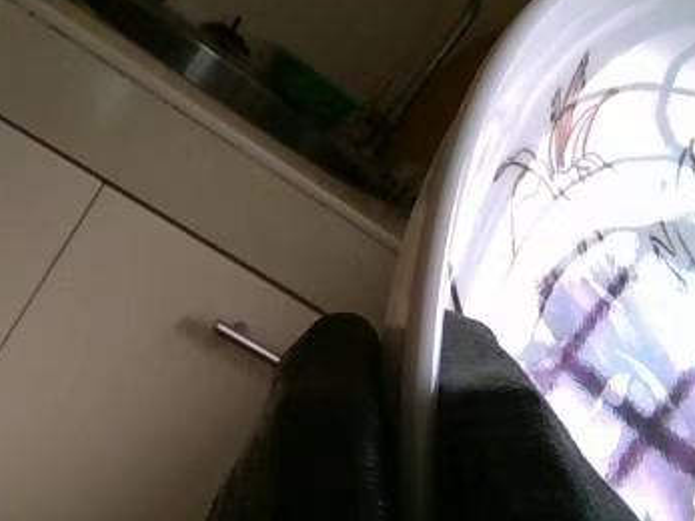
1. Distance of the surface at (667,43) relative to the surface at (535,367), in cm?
Approximately 6.3 cm.
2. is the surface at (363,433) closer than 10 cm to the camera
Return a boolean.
true
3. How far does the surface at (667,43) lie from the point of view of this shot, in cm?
Roughly 14.3 cm from the viewpoint.
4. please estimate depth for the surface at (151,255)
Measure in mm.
588 mm from the camera.
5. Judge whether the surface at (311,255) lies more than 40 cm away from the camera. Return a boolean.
true
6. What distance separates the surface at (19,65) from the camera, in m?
That's 0.525 m.
